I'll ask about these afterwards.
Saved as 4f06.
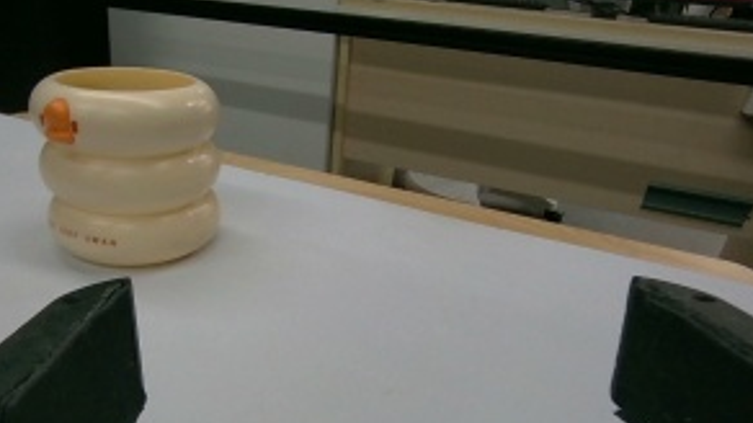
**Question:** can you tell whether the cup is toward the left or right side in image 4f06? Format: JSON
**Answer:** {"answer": "left"}

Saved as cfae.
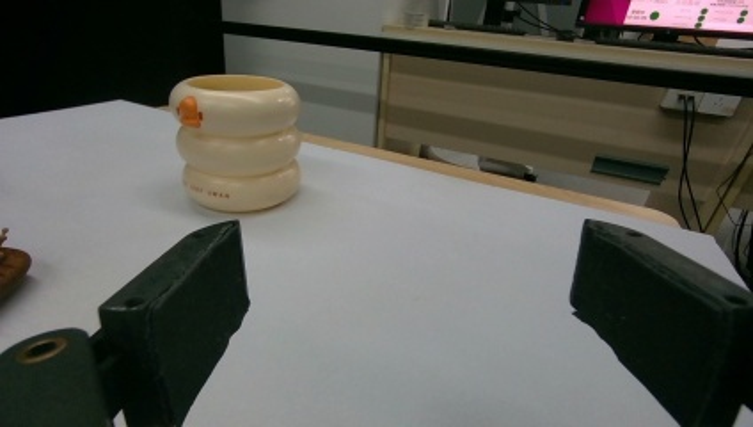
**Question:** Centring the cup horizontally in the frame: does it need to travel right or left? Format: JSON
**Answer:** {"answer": "right"}

